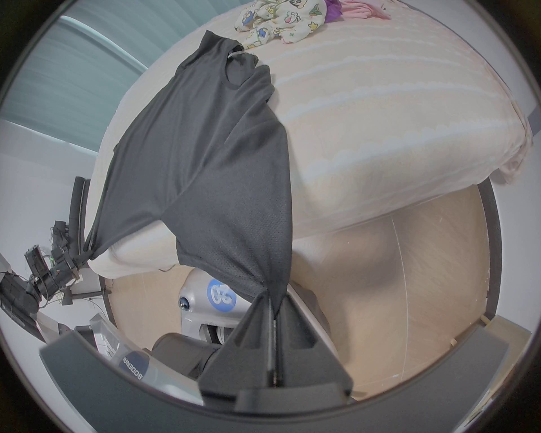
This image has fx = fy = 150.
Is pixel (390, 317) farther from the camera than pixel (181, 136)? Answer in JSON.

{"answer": true}

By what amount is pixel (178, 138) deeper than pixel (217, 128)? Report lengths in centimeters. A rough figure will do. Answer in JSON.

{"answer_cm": 4}

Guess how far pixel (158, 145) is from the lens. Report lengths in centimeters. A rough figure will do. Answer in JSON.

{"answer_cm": 23}

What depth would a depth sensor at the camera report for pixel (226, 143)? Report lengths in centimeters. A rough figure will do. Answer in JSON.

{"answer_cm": 15}

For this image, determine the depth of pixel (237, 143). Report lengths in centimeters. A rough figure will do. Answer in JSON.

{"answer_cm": 15}

